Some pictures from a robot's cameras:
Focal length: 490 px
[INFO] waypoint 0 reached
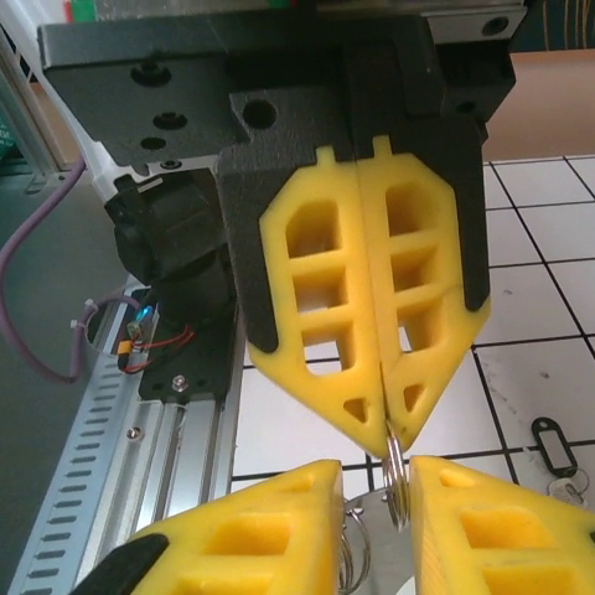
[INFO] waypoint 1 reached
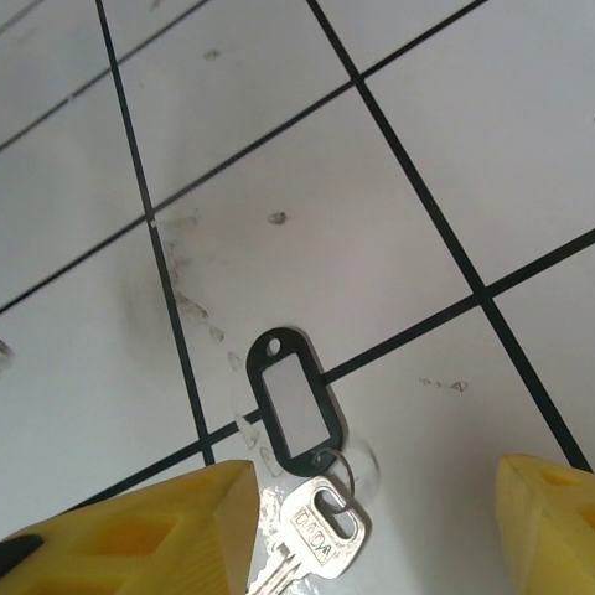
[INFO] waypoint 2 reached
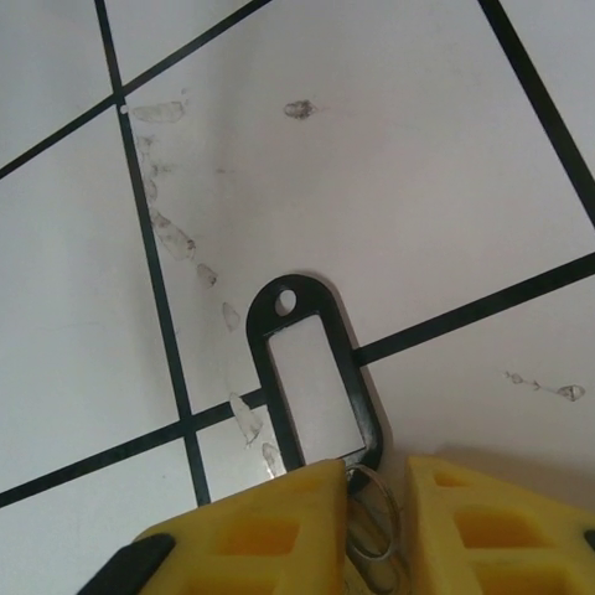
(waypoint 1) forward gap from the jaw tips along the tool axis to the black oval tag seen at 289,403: 0.05 m
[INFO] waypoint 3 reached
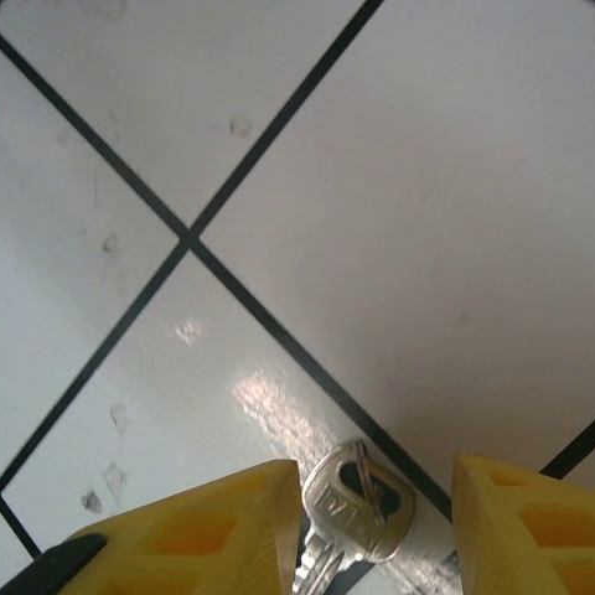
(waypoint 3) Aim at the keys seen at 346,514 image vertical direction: down
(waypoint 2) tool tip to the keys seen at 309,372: 0.03 m
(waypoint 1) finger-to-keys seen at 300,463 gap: 0.06 m
